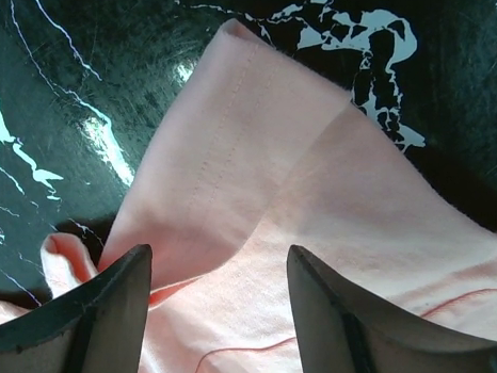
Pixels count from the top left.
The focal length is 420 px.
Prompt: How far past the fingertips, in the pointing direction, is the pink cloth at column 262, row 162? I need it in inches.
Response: 0.6 inches

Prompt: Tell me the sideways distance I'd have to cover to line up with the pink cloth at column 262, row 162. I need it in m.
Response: Right by 0.015 meters

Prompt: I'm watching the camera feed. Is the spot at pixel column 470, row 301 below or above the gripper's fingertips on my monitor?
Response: Below

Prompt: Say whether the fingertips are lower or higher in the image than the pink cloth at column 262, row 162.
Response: Lower

